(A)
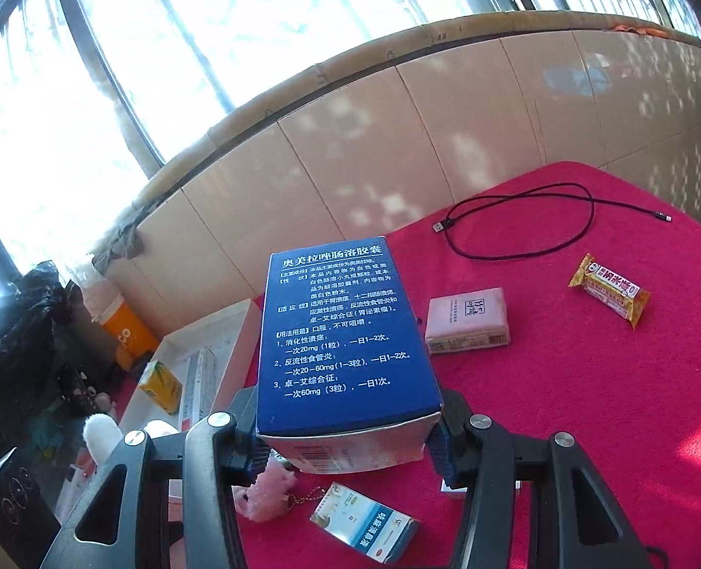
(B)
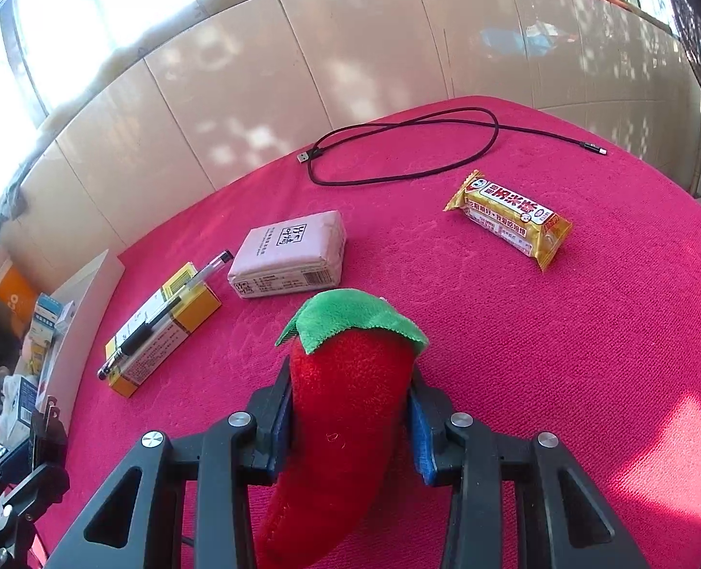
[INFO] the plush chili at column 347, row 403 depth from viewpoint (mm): 84
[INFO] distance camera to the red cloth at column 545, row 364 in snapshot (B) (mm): 109
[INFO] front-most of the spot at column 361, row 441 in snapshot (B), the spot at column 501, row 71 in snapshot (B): spot at column 361, row 441 in snapshot (B)
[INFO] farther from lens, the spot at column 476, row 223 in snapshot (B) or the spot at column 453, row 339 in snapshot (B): spot at column 476, row 223 in snapshot (B)
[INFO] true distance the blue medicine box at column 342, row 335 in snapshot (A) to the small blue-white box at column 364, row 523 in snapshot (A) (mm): 150
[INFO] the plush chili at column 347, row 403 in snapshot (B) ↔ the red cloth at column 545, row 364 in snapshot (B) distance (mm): 92
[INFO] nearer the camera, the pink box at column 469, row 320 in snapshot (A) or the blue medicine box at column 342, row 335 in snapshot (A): blue medicine box
